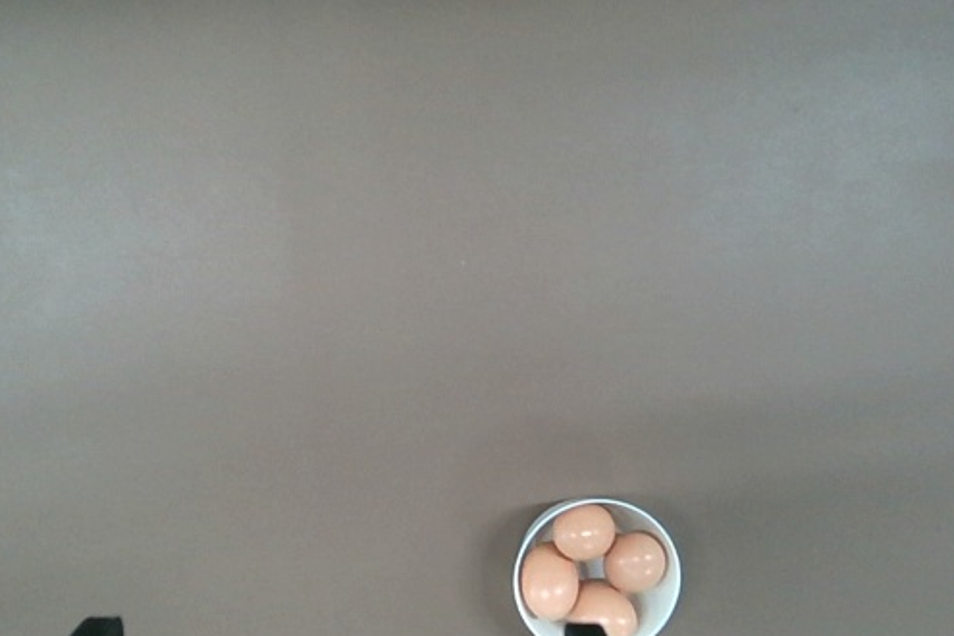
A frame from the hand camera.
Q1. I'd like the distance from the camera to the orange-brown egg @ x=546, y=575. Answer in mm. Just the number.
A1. 523

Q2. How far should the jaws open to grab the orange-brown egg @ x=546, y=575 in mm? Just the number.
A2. 40

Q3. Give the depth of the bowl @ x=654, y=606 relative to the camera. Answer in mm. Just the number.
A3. 534

